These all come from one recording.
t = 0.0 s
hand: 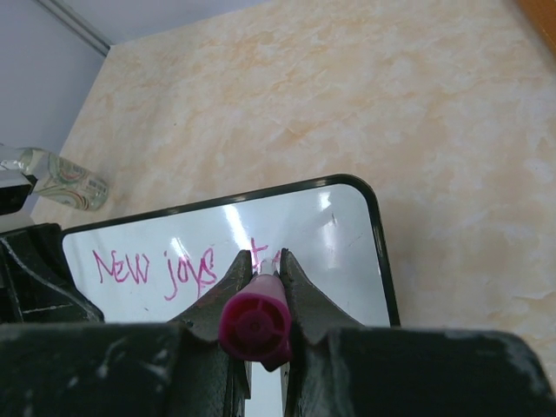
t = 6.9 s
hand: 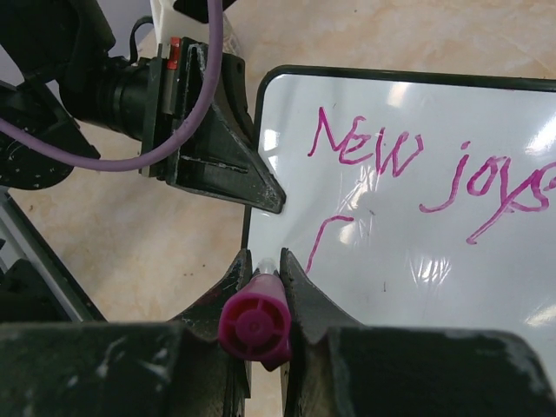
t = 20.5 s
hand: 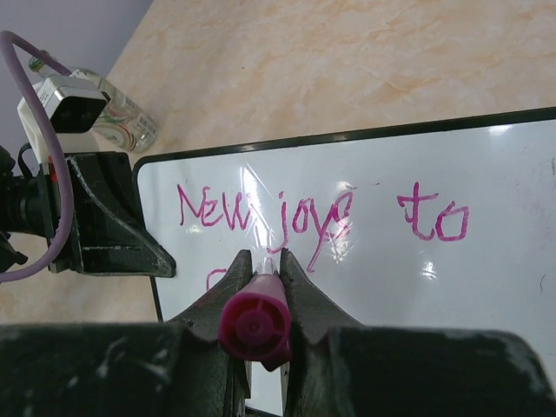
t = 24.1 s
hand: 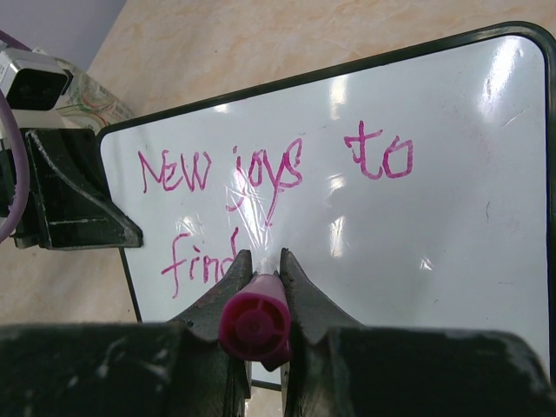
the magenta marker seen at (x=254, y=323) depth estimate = 6.0 cm
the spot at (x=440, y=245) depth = 18.0 cm
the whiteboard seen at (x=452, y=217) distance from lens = 17.4 cm
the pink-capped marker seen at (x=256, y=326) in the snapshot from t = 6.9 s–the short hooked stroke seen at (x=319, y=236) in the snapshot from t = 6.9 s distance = 16.3 cm
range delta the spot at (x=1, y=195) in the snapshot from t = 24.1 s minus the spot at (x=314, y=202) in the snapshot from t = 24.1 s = 8.1 cm
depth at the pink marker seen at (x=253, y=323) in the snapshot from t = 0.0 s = 7.2 cm
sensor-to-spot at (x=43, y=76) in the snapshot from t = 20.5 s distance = 39.5 cm
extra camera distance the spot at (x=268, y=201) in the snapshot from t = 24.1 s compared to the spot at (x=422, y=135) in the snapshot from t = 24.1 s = 4.6 cm
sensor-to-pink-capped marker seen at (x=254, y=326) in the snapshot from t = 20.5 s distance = 6.9 cm
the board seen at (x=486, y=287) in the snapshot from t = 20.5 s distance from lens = 17.8 cm
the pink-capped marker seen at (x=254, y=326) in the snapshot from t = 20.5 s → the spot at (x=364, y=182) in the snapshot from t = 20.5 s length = 14.1 cm
